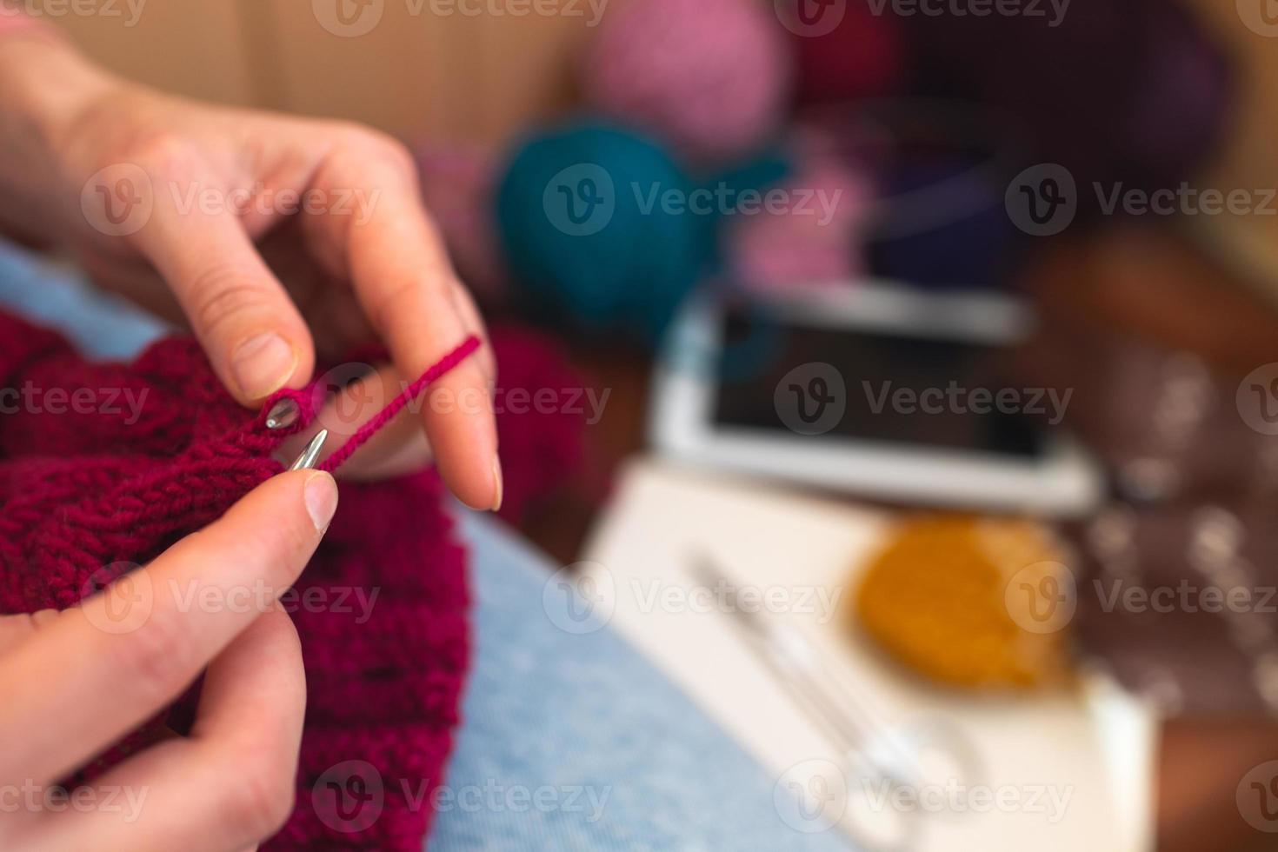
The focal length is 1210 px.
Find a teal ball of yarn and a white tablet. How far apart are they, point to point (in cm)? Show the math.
Teal ball of yarn: at (602, 229), depth ≈ 52.3 cm
White tablet: at (873, 397), depth ≈ 53.7 cm
Difference in the image plane ≈ 14.0 cm
Depth difference = 53.7 - 52.3 = 1.4 cm
Distance = sqrt(difference in the image plane^2 + depth difference^2) = sqrt(14.0^2 + 1.4^2) = 14.1 cm
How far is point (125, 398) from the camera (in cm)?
31.3
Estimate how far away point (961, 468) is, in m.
0.511
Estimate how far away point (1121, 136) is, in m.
0.564
